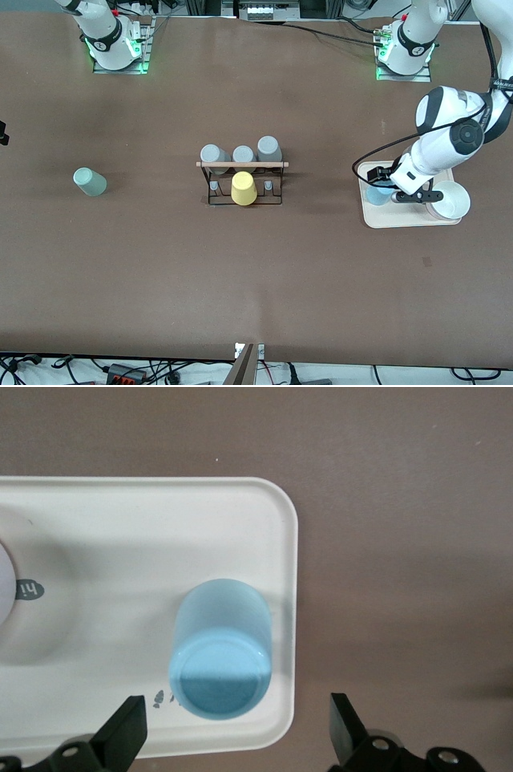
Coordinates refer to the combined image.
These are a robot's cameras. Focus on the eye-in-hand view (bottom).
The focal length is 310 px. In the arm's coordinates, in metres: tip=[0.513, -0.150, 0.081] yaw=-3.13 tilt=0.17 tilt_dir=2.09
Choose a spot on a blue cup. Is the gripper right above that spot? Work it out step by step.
Blue cup: pixel (220, 661)
Going straight down, the gripper lands at: (239, 700)
Offset right in the image ≈ -0.009 m
Offset up in the image ≈ 0.024 m
Image right, in the arm's axes = (cos(yaw), sin(yaw)) = (cos(-3.13), sin(-3.13)) = (-1.000, -0.012)
Image up, in the arm's axes = (-sin(yaw), cos(yaw)) = (0.012, -1.000)
Move = offset right × image right + offset up × image up = -0.009 × (-1.000, -0.012) + 0.024 × (0.012, -1.000) = (0.009, -0.024) m
Target = tip + move = (0.513, -0.150) + (0.009, -0.024) = (0.522, -0.174) m
Distance to move = √(0.009² + (-0.024)²) = 0.026 m
Lined up (within 0.02 m)? 0.026 ≥ 0.02, so no
